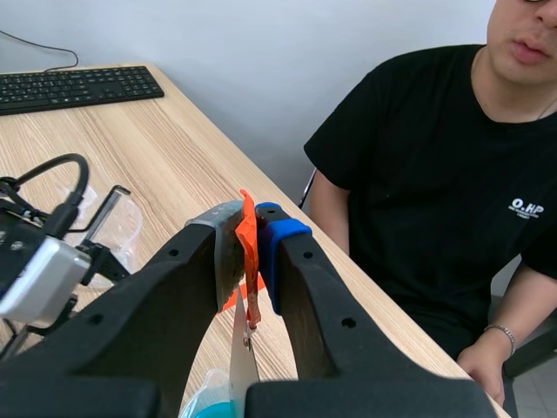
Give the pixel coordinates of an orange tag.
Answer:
[251, 300]

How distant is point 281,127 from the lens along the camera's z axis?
94.6 cm

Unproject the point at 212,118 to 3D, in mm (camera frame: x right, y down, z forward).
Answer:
(-195, -243, 934)

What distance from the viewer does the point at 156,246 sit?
1.572 ft

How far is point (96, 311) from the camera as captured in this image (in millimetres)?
65

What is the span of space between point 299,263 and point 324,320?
0.022 metres

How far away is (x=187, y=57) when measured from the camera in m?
0.821

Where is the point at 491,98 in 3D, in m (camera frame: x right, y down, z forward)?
(0.316, -0.165, 0.513)

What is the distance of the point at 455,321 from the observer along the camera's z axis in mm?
674

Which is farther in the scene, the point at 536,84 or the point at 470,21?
the point at 470,21

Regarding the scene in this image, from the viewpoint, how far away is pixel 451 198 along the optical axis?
58.9 centimetres

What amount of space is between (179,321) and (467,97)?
587mm

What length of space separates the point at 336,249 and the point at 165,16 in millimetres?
645

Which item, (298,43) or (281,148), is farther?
(281,148)

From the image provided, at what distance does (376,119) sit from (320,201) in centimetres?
20.5

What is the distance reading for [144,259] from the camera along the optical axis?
46.1cm

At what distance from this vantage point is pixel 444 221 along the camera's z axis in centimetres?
60.8

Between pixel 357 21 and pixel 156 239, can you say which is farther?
pixel 357 21
